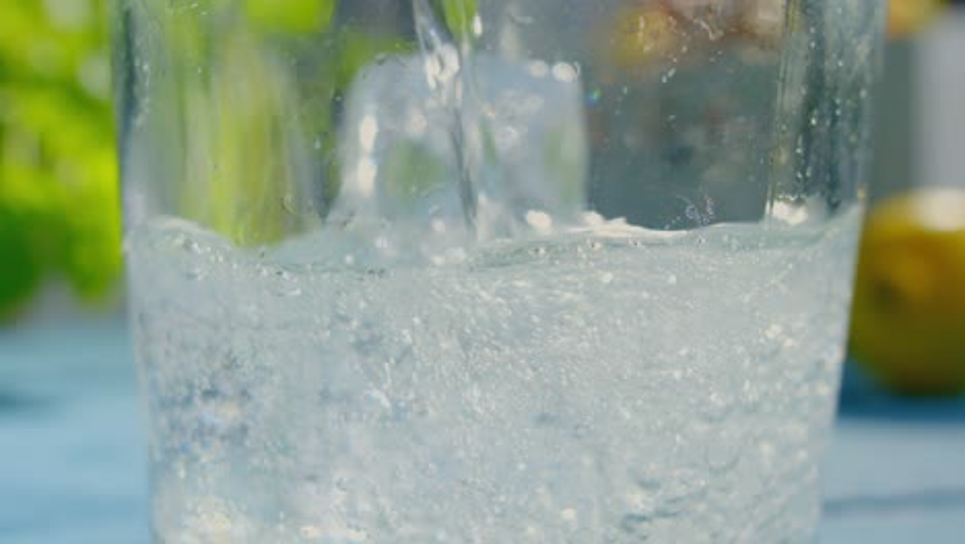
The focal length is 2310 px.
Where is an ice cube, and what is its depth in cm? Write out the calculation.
Location: (462, 147)
Edge pixels: (341, 155), (584, 139)
Apparent size = √((584 − 341)² + (155 − 139)²) = 244 px
Actual size ≈ 2.7 cm
Distance from the camera = focal length × actual size ÷ apparent size = 2310 × 2.7 ÷ 244 = 25.6 cm
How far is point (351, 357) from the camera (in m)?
0.24
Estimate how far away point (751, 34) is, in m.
0.25
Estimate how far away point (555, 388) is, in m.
0.24
